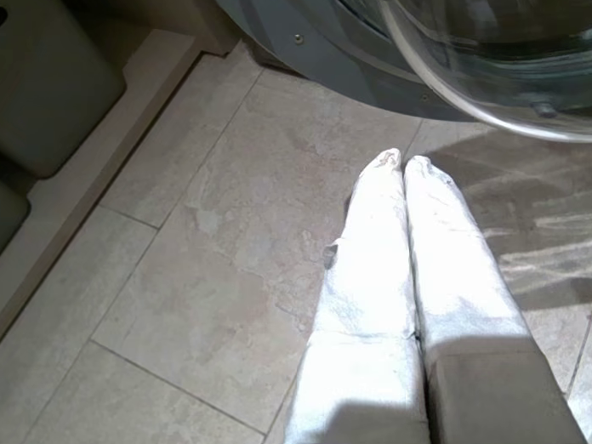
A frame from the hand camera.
Question: I'd like the distance from the camera to pixel <89, 78>. Measure in millimeters.
Answer: about 1021 mm

Question: Who's closer to the camera, pixel <73, 142> or pixel <124, 415>?
Answer: pixel <124, 415>

Question: What's the depth to pixel <330, 219>, in millimeters?
Answer: about 884 mm

Question: I need the actual distance from pixel <293, 121> to pixel <330, 219>, not the on-screen one. Measure in millimeters.
Answer: about 221 mm

Question: Which has the lower depth value, pixel <138, 40> or pixel <48, 19>?
Answer: pixel <48, 19>

Question: Distance between pixel <73, 142> and pixel <124, 415> please
Measure in millimeters.
Answer: about 503 mm

Question: How far is pixel <293, 121> from me, looking through this camera, in millimeters?
Answer: about 1002 mm

